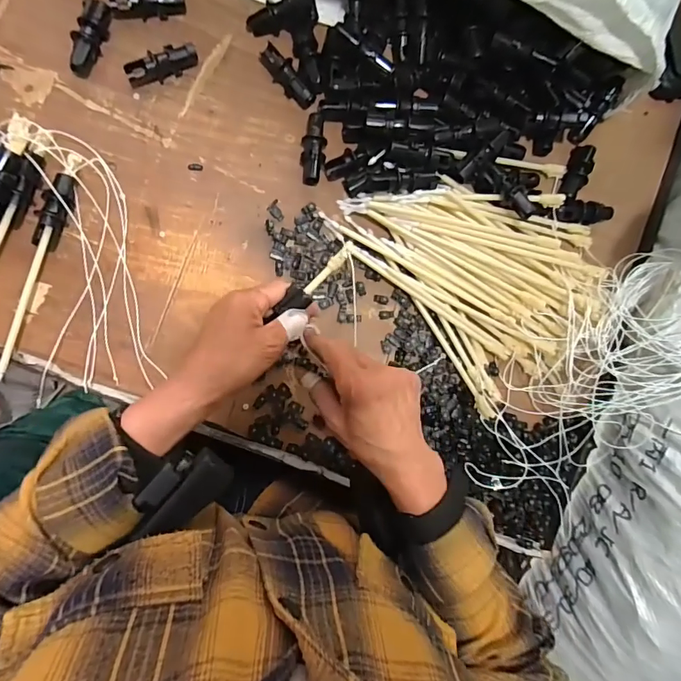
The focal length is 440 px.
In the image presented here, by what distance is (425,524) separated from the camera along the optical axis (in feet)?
1.094

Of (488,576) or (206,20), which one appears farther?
(206,20)

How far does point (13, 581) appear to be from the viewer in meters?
0.256

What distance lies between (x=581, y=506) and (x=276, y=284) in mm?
443

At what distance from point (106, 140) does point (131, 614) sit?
0.394m

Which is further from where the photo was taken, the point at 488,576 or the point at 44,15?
the point at 44,15

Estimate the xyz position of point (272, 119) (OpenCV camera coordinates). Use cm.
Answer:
(-6.9, -22.4, 44.4)

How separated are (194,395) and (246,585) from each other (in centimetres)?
11.9

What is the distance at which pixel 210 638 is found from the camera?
8.09 inches

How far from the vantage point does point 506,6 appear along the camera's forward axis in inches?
15.97

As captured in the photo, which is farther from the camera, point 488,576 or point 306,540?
point 488,576

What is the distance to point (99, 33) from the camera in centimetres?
40.5

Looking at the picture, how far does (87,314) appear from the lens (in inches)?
15.80

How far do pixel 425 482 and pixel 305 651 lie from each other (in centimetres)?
15.6

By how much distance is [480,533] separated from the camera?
1.124 ft

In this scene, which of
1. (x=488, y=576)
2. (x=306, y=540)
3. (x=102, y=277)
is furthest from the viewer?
(x=102, y=277)

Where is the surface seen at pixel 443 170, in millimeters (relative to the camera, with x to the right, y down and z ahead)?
(103, -171, 440)

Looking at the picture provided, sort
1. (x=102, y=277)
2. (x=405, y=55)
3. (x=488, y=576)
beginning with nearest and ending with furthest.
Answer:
1. (x=488, y=576)
2. (x=102, y=277)
3. (x=405, y=55)

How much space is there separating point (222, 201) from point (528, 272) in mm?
314

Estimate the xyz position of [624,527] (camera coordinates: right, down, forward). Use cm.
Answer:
(30.2, 19.9, 46.6)

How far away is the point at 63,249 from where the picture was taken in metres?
0.401

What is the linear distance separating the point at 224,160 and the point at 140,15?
149 mm

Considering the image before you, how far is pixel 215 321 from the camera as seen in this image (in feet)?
1.054
